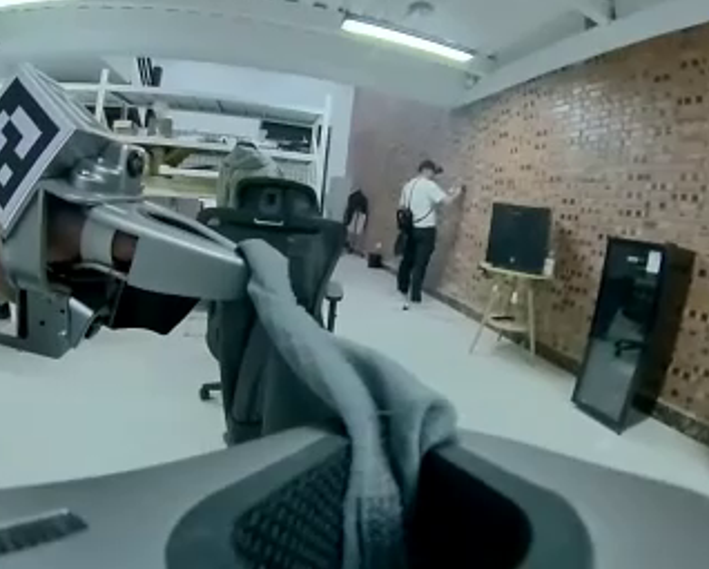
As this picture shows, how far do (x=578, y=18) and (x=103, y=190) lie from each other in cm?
331.4

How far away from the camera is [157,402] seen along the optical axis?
151.6cm

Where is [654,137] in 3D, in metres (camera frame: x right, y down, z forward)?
(1.870, -0.885, 1.515)

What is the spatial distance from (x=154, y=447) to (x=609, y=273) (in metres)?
2.36

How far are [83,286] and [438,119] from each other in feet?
15.34

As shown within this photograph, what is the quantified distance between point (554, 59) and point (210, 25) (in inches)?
127.07

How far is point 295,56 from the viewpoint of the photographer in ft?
9.79

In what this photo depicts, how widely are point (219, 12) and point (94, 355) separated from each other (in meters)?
2.87

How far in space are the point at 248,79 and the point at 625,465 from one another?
5807mm

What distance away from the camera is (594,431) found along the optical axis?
151.3cm

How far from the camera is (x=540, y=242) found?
2101 millimetres

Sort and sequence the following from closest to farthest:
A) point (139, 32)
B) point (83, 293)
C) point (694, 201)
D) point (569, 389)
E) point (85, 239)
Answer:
point (85, 239), point (83, 293), point (694, 201), point (569, 389), point (139, 32)

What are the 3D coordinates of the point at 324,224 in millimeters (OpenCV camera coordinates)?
(-101, -198, 1099)

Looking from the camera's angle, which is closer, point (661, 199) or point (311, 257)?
point (311, 257)

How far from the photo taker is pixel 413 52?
119.63 inches

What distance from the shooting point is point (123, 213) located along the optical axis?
0.17 meters

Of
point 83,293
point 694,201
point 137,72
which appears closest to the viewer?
point 83,293

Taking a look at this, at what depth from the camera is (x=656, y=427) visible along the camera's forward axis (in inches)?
57.78

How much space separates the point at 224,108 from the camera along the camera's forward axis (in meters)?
2.71

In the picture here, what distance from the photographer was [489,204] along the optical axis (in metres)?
3.17

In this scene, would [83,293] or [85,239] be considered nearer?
[85,239]

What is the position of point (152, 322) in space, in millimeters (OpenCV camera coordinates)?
(-146, 29, 228)

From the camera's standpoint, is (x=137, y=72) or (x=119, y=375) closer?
(x=119, y=375)
